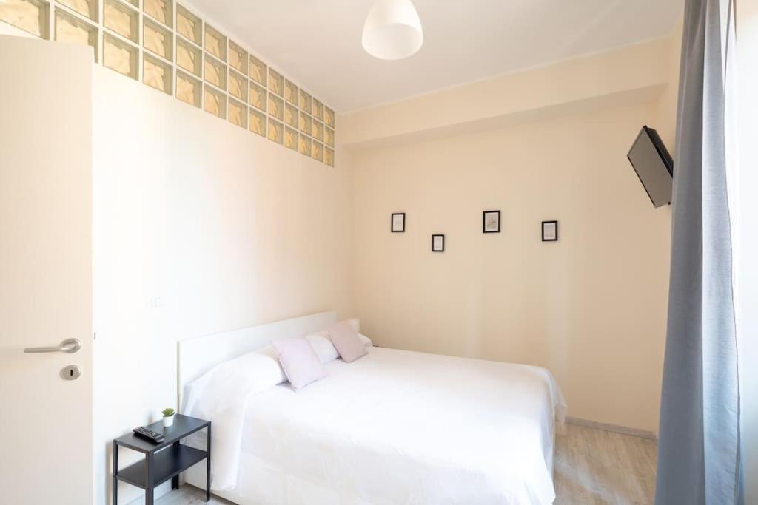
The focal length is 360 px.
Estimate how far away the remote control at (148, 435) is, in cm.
191.3
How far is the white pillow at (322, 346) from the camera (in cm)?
292.2
